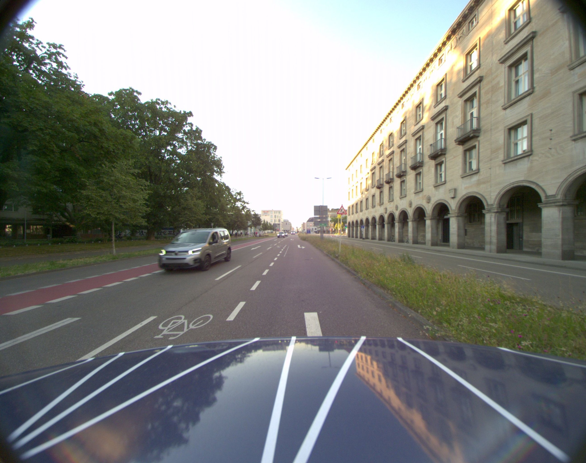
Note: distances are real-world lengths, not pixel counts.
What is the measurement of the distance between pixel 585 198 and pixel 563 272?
25.9 ft

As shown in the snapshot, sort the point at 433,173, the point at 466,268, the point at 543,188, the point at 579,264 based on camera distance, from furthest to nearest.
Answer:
the point at 433,173, the point at 543,188, the point at 579,264, the point at 466,268

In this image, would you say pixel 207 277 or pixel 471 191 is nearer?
pixel 207 277

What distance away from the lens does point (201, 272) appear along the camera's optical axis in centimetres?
845

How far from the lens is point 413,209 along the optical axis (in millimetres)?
25836

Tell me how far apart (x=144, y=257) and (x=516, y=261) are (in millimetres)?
24003

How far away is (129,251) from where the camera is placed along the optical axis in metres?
18.5

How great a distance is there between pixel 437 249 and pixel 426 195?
6699 mm

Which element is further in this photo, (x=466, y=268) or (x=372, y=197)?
(x=372, y=197)

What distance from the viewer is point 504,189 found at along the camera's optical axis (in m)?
14.4

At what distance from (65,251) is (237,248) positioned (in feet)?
42.9

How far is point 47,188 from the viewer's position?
11204 mm

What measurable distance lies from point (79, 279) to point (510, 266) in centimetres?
2021

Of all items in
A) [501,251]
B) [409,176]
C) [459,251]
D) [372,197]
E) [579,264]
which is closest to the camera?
[579,264]

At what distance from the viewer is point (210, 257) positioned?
8.94 m

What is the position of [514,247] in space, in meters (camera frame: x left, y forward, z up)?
(-18.93, 17.68, -1.21)

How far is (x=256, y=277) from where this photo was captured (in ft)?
25.2

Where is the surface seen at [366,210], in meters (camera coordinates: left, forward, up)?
(-15.24, 43.30, 4.94)

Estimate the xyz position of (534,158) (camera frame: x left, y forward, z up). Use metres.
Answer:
(-14.73, 12.64, 4.60)

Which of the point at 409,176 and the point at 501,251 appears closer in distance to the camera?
the point at 501,251

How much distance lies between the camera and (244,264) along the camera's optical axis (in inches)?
431

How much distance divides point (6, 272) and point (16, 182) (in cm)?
456

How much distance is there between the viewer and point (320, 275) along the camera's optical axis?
771 cm
